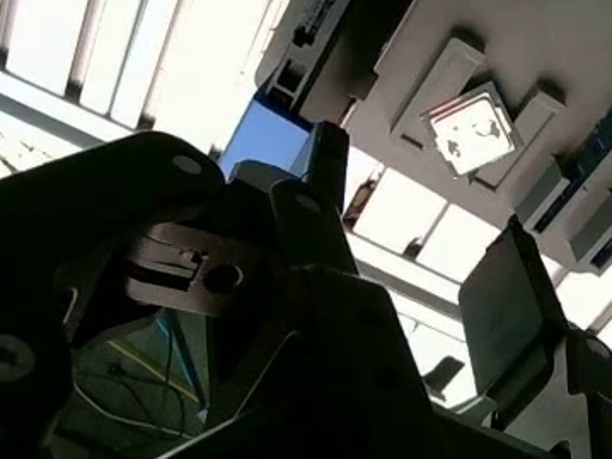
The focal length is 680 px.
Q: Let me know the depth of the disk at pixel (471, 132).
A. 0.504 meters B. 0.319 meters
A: B. 0.319 meters
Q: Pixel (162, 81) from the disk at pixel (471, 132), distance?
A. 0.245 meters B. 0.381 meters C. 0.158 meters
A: C. 0.158 meters
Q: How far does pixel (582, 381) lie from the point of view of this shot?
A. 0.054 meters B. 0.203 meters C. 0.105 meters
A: C. 0.105 meters
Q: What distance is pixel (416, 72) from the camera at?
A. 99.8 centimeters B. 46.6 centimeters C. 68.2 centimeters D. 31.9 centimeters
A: D. 31.9 centimeters
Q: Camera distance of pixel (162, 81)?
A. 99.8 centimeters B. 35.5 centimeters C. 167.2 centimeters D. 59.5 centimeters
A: B. 35.5 centimeters
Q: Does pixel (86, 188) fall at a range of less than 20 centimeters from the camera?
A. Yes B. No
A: A. Yes
